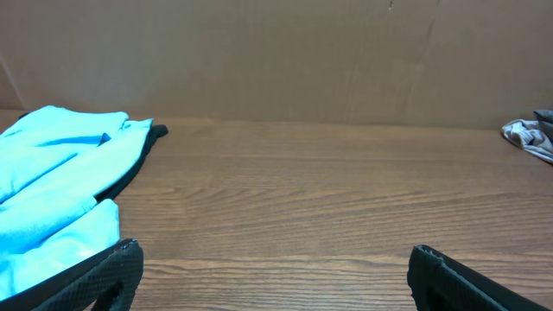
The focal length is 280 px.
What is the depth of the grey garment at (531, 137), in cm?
61.6
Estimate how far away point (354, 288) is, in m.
0.28
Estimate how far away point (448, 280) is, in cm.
7.5
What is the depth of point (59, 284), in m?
0.06
